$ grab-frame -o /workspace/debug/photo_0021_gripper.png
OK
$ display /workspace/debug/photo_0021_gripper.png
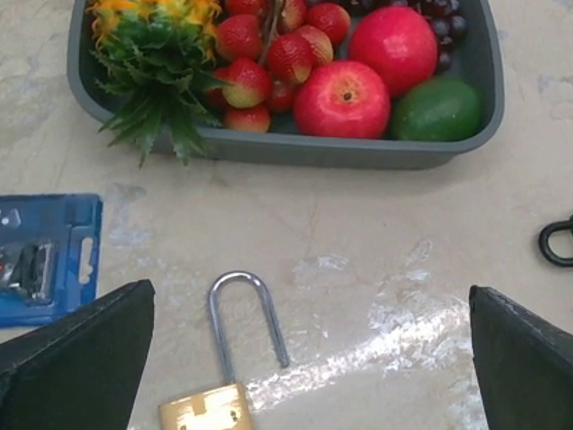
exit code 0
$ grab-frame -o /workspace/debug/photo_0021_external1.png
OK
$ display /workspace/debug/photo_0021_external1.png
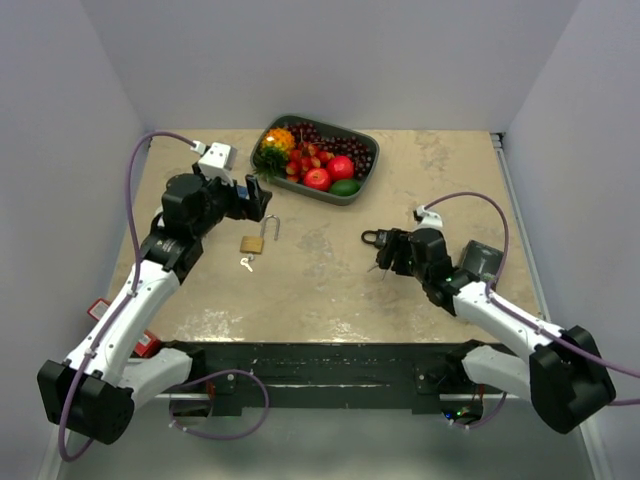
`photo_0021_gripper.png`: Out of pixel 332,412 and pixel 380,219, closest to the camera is pixel 332,412.
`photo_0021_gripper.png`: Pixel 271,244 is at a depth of 435 mm.
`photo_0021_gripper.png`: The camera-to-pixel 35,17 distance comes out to 513 mm.
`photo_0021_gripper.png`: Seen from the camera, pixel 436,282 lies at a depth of 432 mm.
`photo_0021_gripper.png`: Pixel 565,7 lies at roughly 587 mm from the camera.
